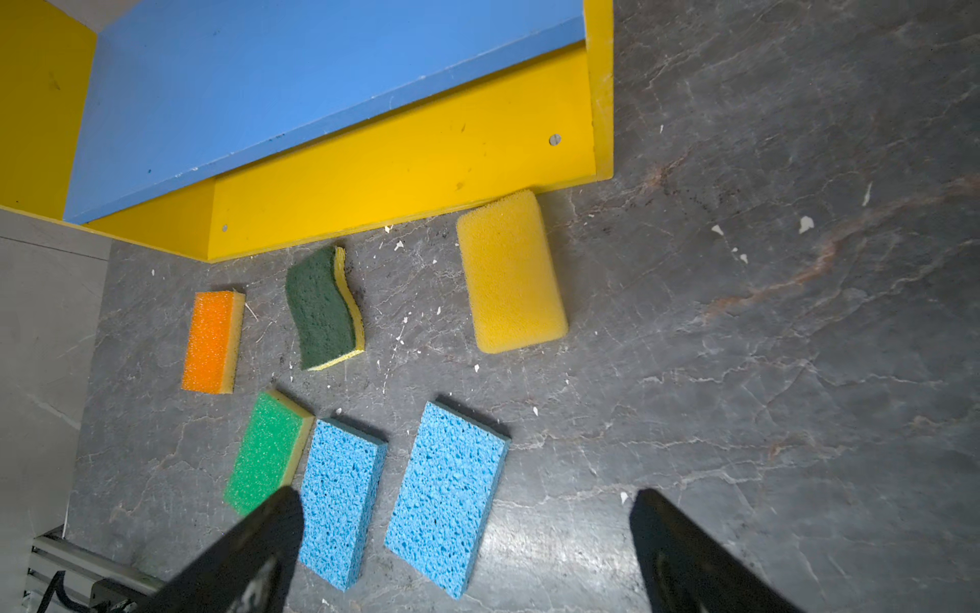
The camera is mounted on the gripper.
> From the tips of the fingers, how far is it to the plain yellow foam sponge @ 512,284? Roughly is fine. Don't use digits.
Nineteen centimetres
